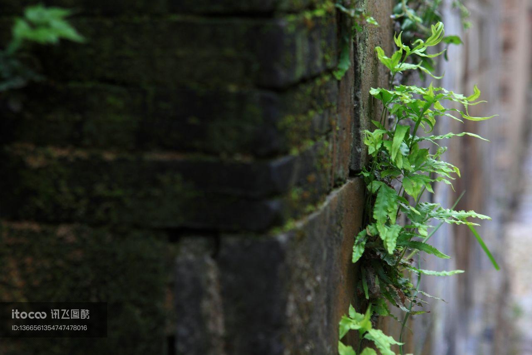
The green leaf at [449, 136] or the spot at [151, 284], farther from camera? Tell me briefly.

I think the green leaf at [449, 136].

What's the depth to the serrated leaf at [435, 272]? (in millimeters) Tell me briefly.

That's 834mm.

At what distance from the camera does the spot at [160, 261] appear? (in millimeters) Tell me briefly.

627mm, roughly.

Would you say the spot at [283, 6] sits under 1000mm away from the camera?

yes

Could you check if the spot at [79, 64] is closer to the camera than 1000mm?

yes

